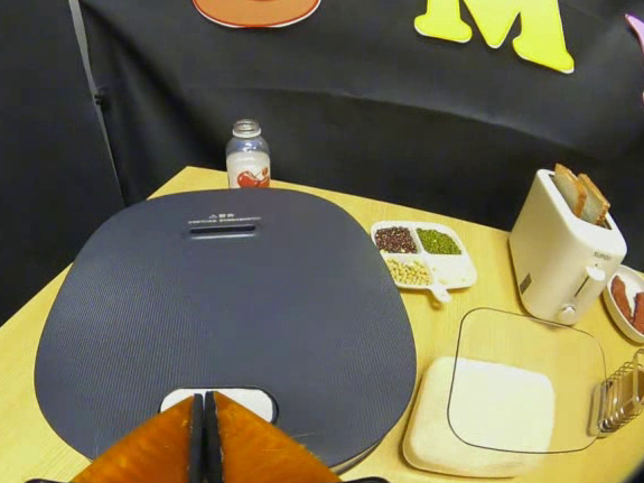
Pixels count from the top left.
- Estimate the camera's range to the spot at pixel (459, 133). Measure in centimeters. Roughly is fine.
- 61 cm.
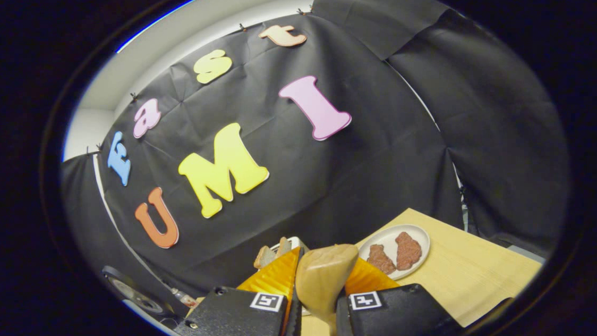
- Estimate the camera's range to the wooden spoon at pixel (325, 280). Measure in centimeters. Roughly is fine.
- 6 cm.
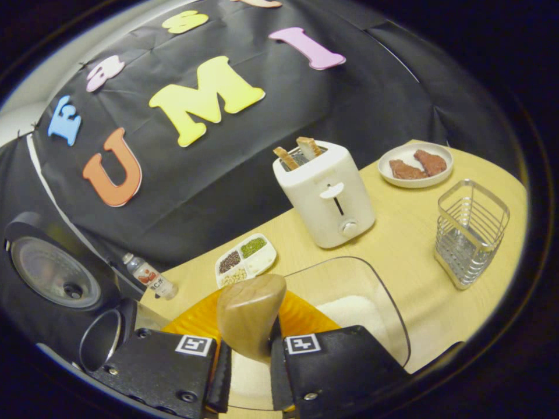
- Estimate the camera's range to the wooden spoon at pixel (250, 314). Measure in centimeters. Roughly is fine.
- 7 cm.
